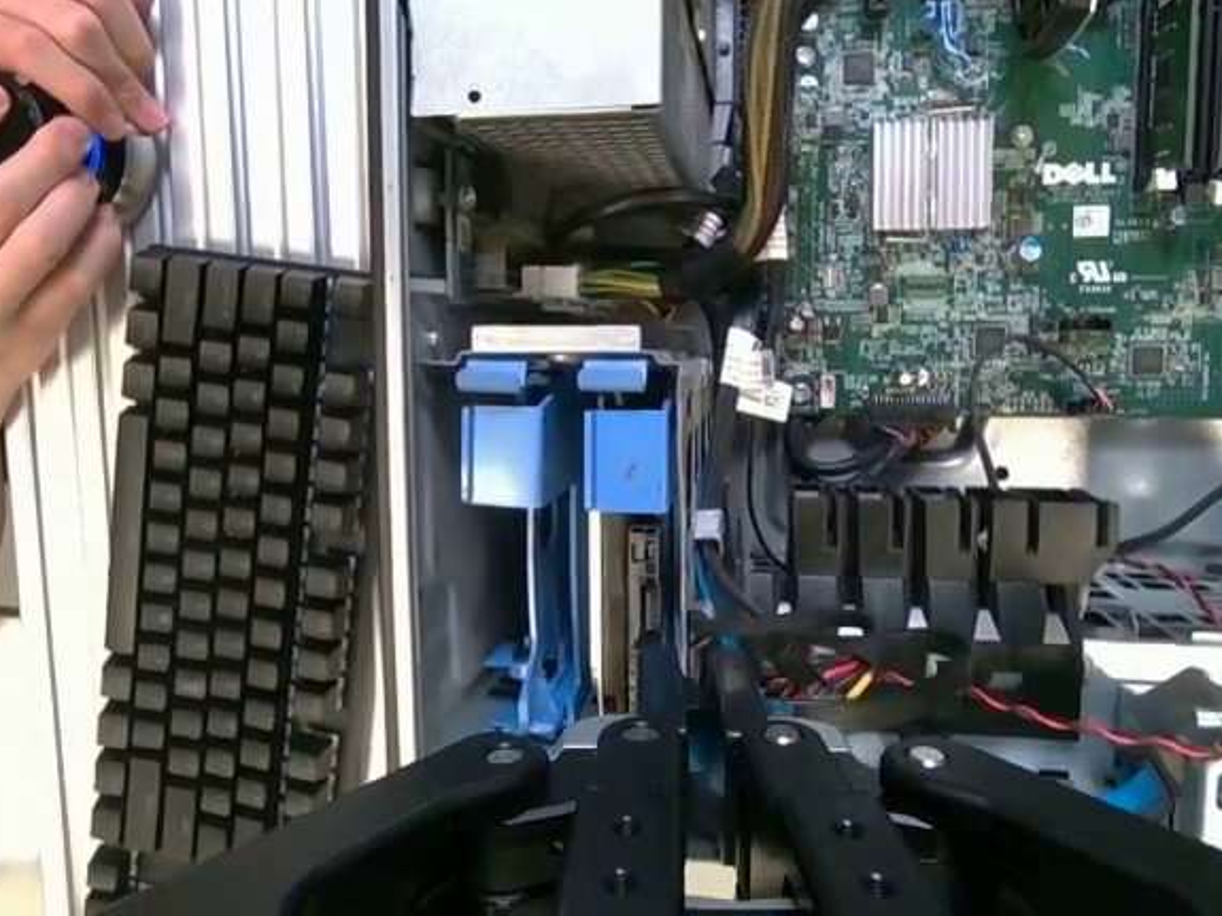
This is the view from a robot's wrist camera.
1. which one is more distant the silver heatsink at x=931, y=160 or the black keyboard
the black keyboard
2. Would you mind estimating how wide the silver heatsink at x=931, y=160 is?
44 millimeters
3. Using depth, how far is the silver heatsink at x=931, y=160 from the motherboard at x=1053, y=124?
49 millimeters
